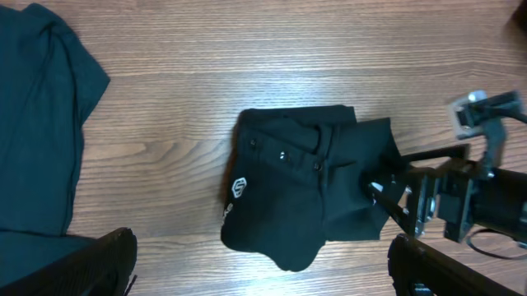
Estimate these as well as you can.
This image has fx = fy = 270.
What direction, left or right, puts the gripper in line with the small white logo at <240, 183>?
left
Based on this wrist cam shot, is the dark cloth at <308, 152> left of where the TCP is now?
No.
Where along the depth axis is the small white logo at <240, 183>, counting from the camera (inches)? Just the number.
12.2
How far should I advance the hand so its fingertips are level with the dark cloth at <308, 152> (inches)? Just the number.
7.4
